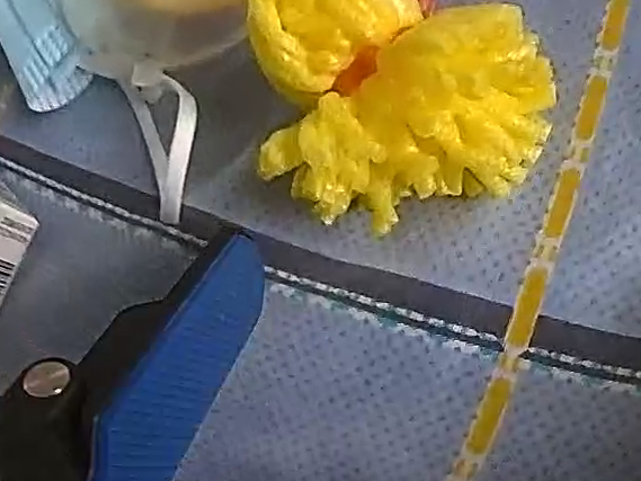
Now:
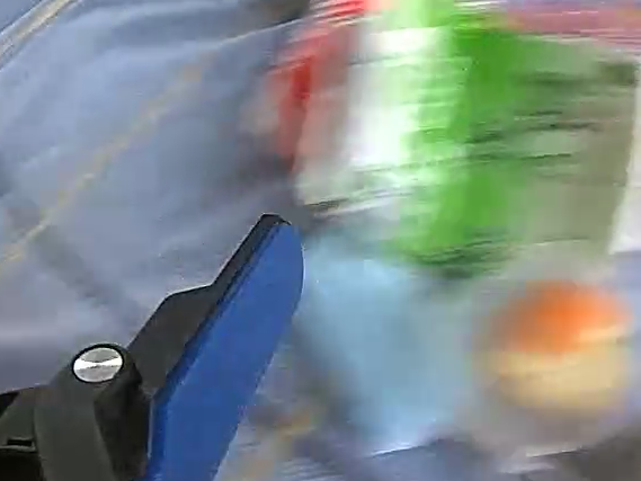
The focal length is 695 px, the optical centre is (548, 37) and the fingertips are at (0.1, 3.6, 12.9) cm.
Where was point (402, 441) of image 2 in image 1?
[63, 93]
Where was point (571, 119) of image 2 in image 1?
out of view
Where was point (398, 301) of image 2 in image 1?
out of view
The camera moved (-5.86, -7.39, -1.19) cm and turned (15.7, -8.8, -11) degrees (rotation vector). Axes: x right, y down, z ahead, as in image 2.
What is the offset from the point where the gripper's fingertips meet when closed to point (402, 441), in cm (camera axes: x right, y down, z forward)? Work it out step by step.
In image 1: (63, 93)
Lens distortion: too large to triangulate
Depth ~ 15.6 cm
Right of the camera ~ -3.8 cm
Down from the camera ~ 10.5 cm
From the fingertips = (right, down, depth) - fingertips = (-3.8, 10.5, 15.6) - (0.1, 3.6, 12.9) = (-3.9, 6.9, 2.7) cm
Between the fingers? no
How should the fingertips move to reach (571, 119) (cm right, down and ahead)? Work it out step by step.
In image 1: out of view, so can't triangulate
Depth ~ 19.2 cm
Right of the camera = (x - centre x) * depth / focal length = (571 - 548) * 19.2 / 695 = 0.6 cm
Down from the camera = (y - centre y) * depth / focal length = (119 - 37) * 19.2 / 695 = 2.3 cm
From the fingertips = (right, down, depth) - fingertips = (0.6, 2.3, 19.2) - (0.1, 3.6, 12.9) = (0.5, -1.3, 6.3) cm
Between the fingers? no
